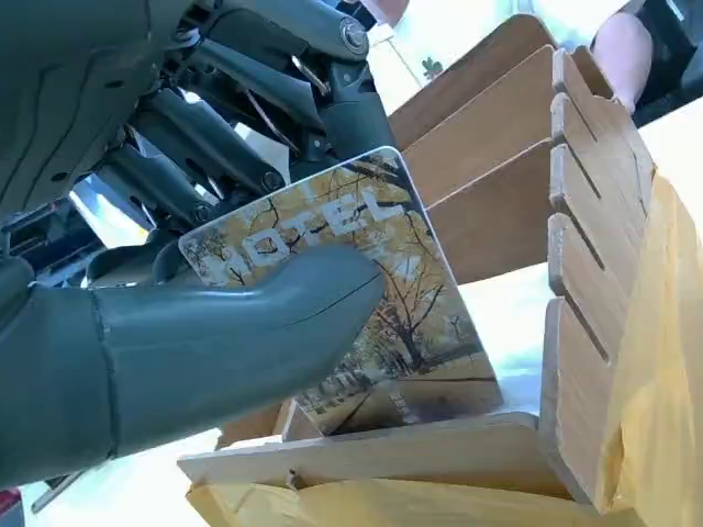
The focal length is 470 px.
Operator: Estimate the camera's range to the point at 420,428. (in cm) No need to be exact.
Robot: 11 centimeters
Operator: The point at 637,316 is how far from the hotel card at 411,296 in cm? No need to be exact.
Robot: 6 centimeters
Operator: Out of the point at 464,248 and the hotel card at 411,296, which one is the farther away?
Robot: the point at 464,248
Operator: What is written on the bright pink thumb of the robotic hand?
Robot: The thumb is dark grey-green, with no visible writing.
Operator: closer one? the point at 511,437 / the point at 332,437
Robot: the point at 511,437
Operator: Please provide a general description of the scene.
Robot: A dark robotic hand grips a card printed with autumn trees and the word "HOTEL". Beside it is a slotted wooden holder with yellowish tape or wrapping along its edges, resting on a bright white surface. Parts of a person are partly visible in the background.
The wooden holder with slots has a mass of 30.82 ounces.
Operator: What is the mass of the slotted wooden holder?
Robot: 30.82 ounces
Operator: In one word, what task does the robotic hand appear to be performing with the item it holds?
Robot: Sorting
